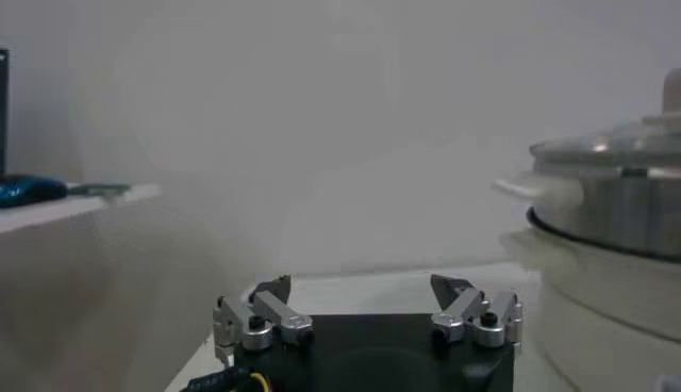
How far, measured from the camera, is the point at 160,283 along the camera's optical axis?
709mm

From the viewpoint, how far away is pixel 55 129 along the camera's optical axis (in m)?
0.674

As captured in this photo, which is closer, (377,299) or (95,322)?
(377,299)

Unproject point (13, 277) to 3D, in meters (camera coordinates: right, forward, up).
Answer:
(-0.700, 0.734, -0.165)

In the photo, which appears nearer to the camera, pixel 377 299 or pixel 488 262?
pixel 377 299

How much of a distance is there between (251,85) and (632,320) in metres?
0.609

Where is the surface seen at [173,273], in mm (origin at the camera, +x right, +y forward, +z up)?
(-344, 703, -149)

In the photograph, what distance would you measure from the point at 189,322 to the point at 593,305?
700mm

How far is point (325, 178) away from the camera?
0.646 meters

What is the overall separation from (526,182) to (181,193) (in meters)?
0.603

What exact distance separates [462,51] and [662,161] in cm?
43.2

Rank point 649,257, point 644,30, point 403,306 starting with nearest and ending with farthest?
1. point 649,257
2. point 403,306
3. point 644,30

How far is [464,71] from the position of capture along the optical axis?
592 mm

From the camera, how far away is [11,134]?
680 mm

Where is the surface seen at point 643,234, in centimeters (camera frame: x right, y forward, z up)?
(20.3, 23.4, -2.4)

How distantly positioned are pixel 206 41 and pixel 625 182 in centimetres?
64.5

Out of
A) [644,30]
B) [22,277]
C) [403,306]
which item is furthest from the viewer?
[22,277]

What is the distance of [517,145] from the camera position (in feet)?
1.984

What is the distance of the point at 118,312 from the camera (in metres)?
0.728

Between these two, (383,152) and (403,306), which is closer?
(403,306)

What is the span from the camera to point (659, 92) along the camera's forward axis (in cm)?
57.0

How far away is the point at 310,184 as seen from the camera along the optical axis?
65.0 cm

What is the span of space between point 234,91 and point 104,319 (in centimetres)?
55.4
